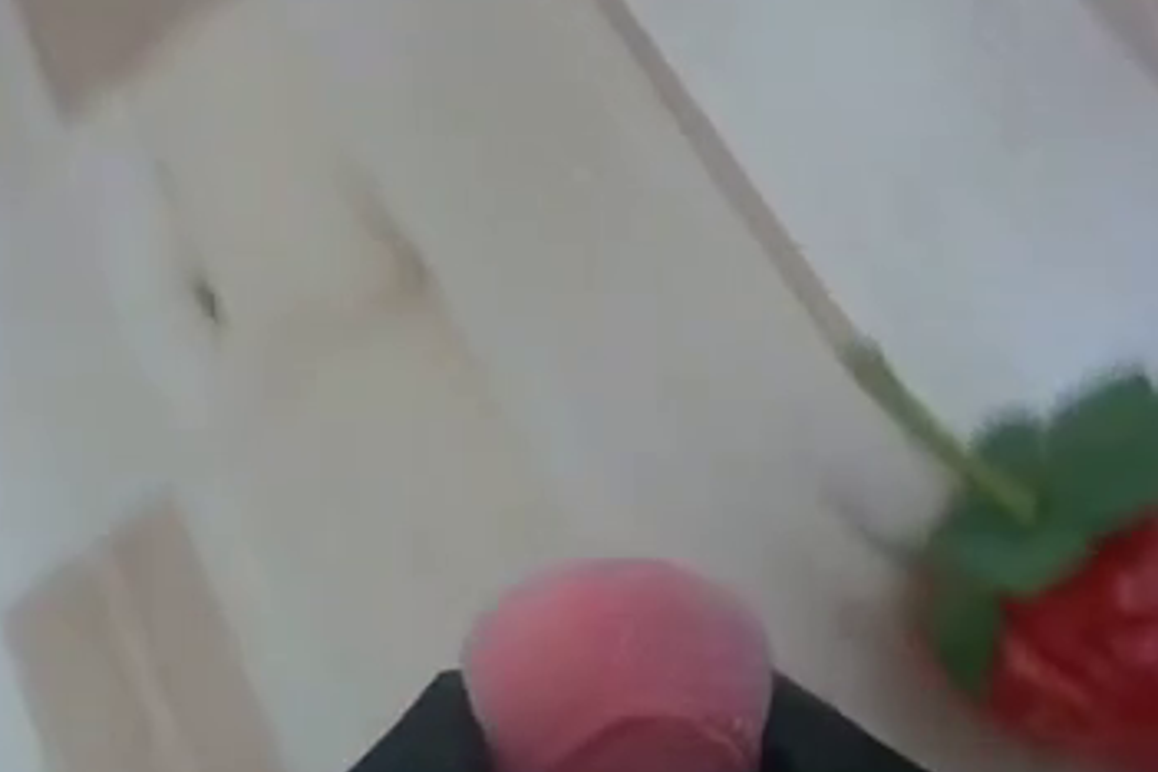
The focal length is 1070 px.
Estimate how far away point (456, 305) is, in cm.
15.3
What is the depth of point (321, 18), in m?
0.17
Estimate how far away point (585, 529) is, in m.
0.14
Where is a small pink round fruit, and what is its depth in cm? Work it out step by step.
Location: (621, 734)
Edges: (486, 739), (760, 739)
Span in the image = 760 − 486 = 274 px
Actual span ≈ 2.3 cm
Depth = focal length × actual span / span in the image = 1070 × 2.3 / 274 = 9.0 cm
